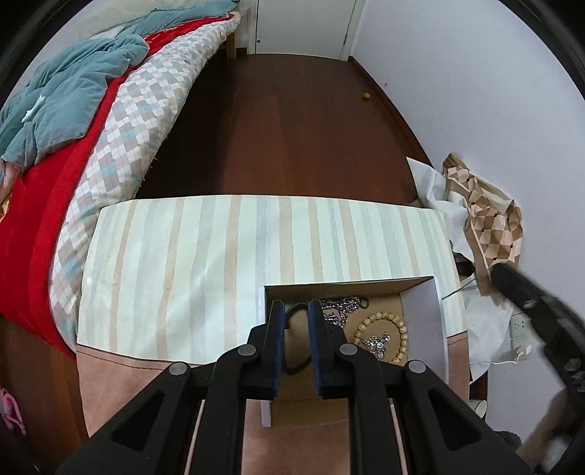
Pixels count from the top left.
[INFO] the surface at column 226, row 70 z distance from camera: 125.8 centimetres.
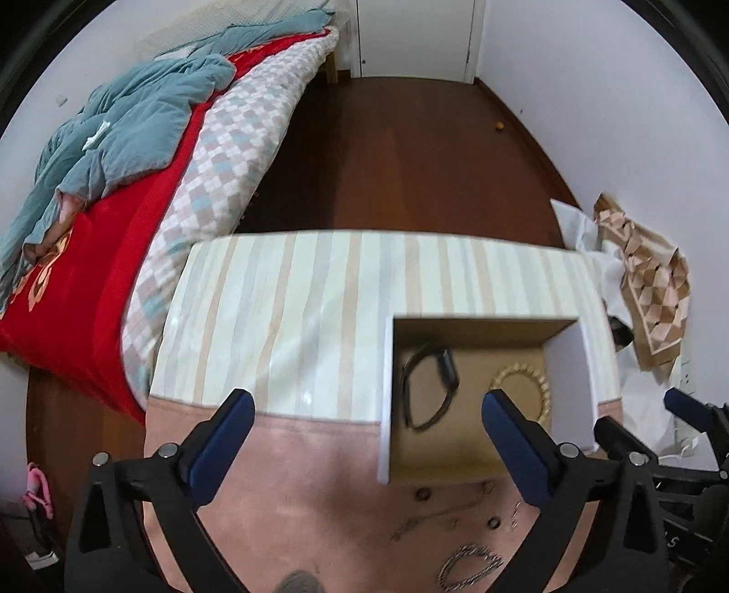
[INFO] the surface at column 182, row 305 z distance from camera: 29.4 centimetres.
